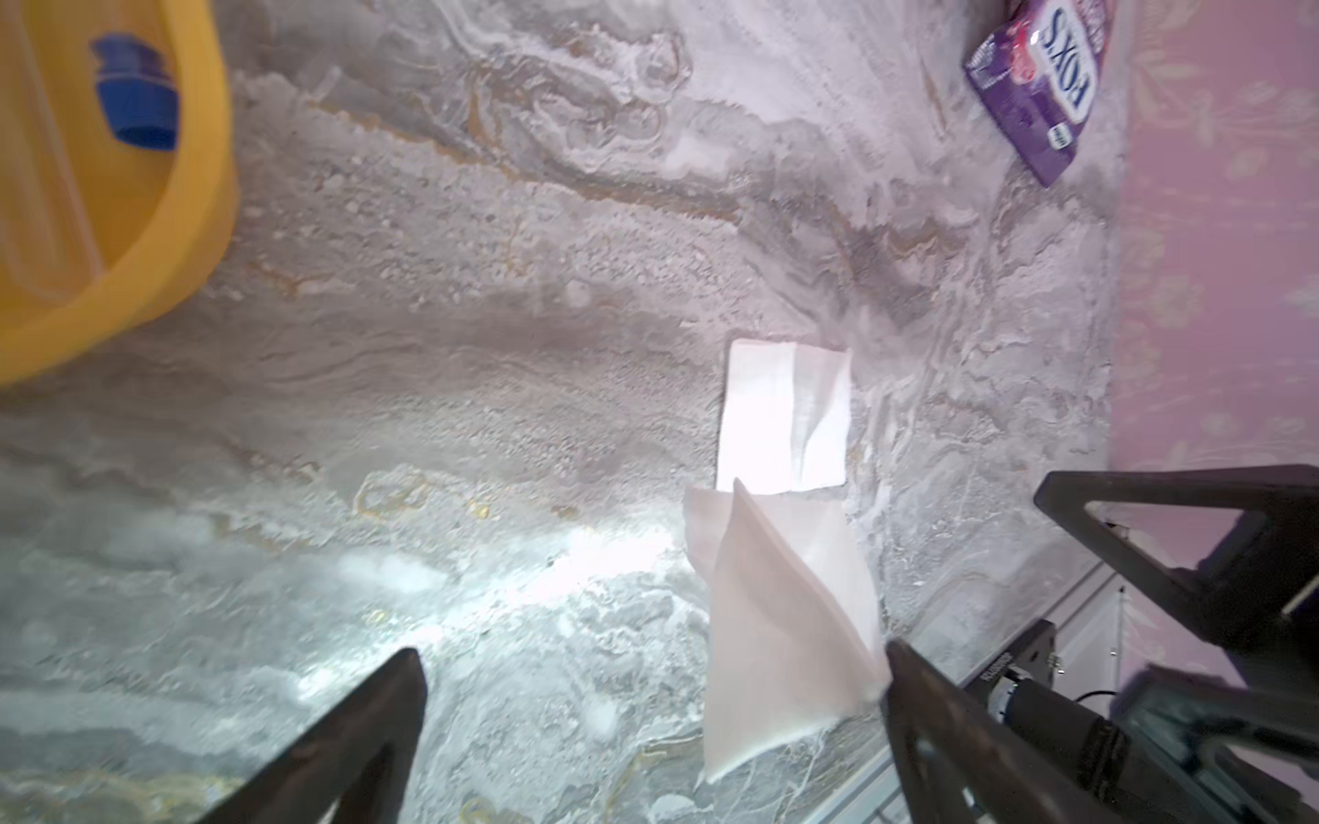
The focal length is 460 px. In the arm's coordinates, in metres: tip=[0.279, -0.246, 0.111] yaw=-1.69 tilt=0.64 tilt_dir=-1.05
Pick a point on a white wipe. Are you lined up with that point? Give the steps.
White wipe: pixel (785, 424)
Going straight down, the gripper lands at: (523, 520)
Gap right in the picture ≈ 0.139 m
Gap up in the picture ≈ 0.025 m
Picture right, in the arm's axes = (cos(yaw), sin(yaw)) = (cos(-1.69), sin(-1.69)) = (-0.119, -0.993)
Picture up, in the arm's axes = (-sin(yaw), cos(yaw)) = (0.993, -0.119)
Move = gap right * picture right + gap up * picture up = 0.139 * (-0.119, -0.993) + 0.025 * (0.993, -0.119) = (0.008, -0.141) m
Target = tip + move = (0.279, -0.246) + (0.008, -0.141) = (0.287, -0.387) m
Length of the move = sqrt(0.008^2 + (-0.141)^2) = 0.141 m
Lined up (within 0.02 m)? 0.141 >= 0.02, so no
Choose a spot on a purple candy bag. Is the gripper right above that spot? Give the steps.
Purple candy bag: pixel (1032, 70)
Going straight down, the gripper lands at: (523, 520)
Gap right in the picture ≈ 0.326 m
Gap up in the picture ≈ 0.230 m
Picture right, in the arm's axes = (cos(yaw), sin(yaw)) = (cos(-1.69), sin(-1.69)) = (-0.119, -0.993)
Picture up, in the arm's axes = (-sin(yaw), cos(yaw)) = (0.993, -0.119)
Move = gap right * picture right + gap up * picture up = 0.326 * (-0.119, -0.993) + 0.230 * (0.993, -0.119) = (0.190, -0.351) m
Target = tip + move = (0.279, -0.246) + (0.190, -0.351) = (0.469, -0.597) m
Length of the move = sqrt(0.190^2 + (-0.351)^2) = 0.399 m
Lined up (within 0.02 m)? 0.399 >= 0.02, so no
